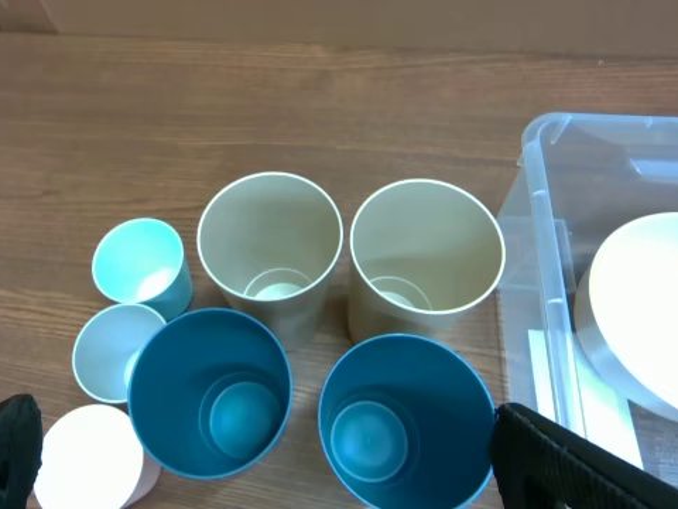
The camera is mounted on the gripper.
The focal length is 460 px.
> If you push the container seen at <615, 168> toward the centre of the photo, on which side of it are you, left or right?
Right
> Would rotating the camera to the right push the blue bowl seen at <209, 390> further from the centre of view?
Yes
